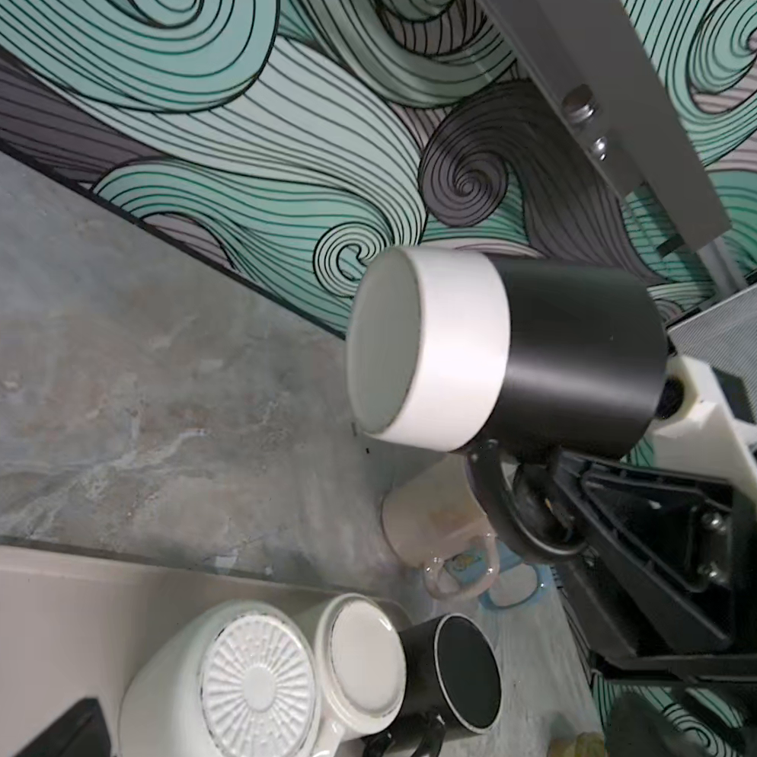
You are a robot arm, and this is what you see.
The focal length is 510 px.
<question>For the quickest grab of the white mug located at [221, 701], should the gripper parked at the right or left edge of the picture be used?</question>
<answer>left</answer>
<question>Sweeping the black mug located at [455, 688] away from the white mug located at [221, 701] means moving it which way in the image, right or left?</question>
<answer>right</answer>
